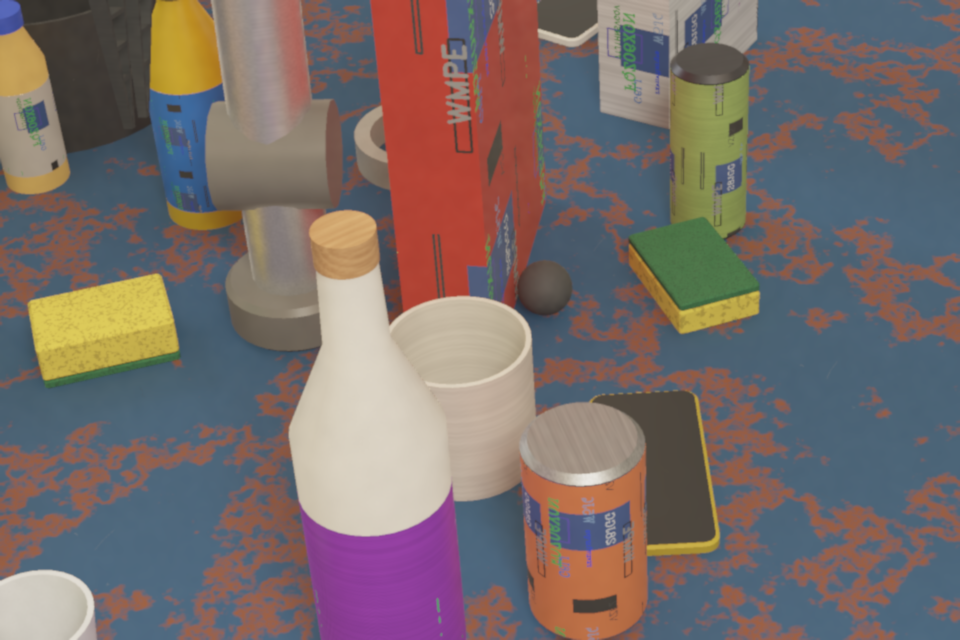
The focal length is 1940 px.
the bottle at (372, 461) camera range - 0.900 meters
estimated depth of the ball at (544, 287) - 1.280 meters
est. distance the spot at pixel (677, 516) to the mug at (481, 407) - 0.131 meters
the sponge at (693, 275) depth - 1.287 meters
sensor-to-mug at (481, 407) distance - 1.121 meters
